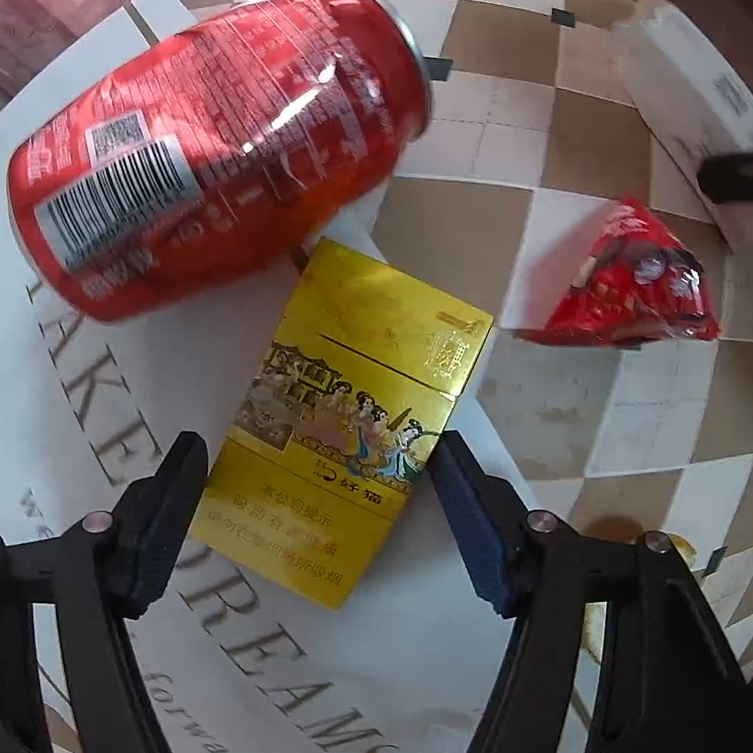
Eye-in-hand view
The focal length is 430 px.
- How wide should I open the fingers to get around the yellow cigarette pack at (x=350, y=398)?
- 51 millimetres
